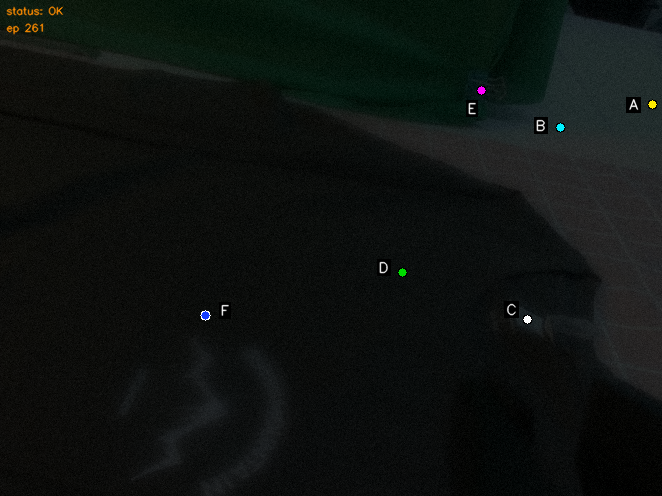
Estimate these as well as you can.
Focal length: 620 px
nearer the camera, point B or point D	Point D
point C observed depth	409 mm
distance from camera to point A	899 mm
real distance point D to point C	86 mm
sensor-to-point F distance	356 mm
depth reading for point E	714 mm
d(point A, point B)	239 mm
